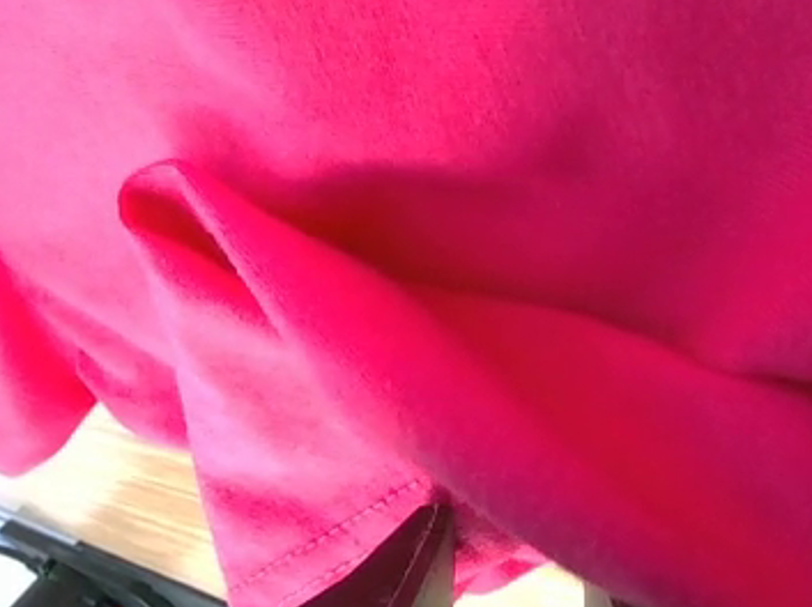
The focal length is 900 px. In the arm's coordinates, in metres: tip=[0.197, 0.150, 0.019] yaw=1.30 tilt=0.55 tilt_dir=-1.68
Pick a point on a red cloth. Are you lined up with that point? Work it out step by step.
Red cloth: at (764, 231)
Where the gripper would land: (539, 486)
Gap right in the image ≈ 0.025 m
Gap up in the image ≈ 0.071 m
Image right, in the arm's axes = (cos(yaw), sin(yaw)) = (cos(1.30), sin(1.30)) = (0.267, 0.964)
Image up, in the arm's axes = (-sin(yaw), cos(yaw)) = (-0.964, 0.267)
Move = gap right * image right + gap up * image up = 0.025 * (0.267, 0.964) + 0.071 * (-0.964, 0.267) = (-0.062, 0.043) m
Goal = tip + move = (0.197, 0.150) + (-0.062, 0.043) = (0.135, 0.193) m
Length of the move = sqrt((-0.062)^2 + 0.043^2) = 0.075 m
Lined up (within 0.02 m)? 0.075 >= 0.02, so no
